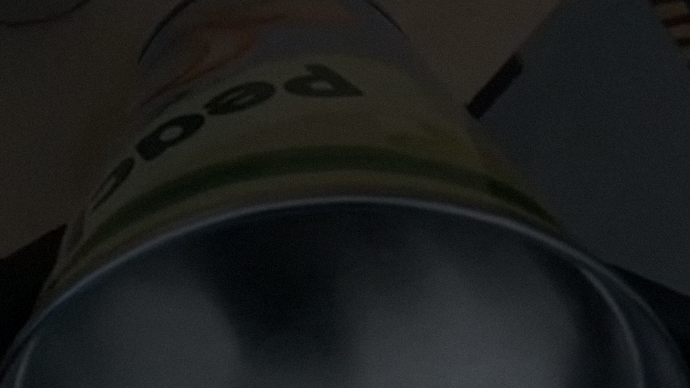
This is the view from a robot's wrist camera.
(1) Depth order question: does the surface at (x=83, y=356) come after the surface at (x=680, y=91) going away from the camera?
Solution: No
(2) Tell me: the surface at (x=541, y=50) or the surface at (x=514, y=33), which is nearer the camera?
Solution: The closer one is the surface at (x=514, y=33).
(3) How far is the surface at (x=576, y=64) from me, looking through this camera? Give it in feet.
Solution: About 4.7 ft from the camera.
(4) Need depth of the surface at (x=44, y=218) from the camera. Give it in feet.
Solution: Depth: 0.6 ft.
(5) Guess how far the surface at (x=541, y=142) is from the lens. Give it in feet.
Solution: About 4.7 ft.
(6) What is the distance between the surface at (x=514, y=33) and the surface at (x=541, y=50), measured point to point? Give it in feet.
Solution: 4.0 ft
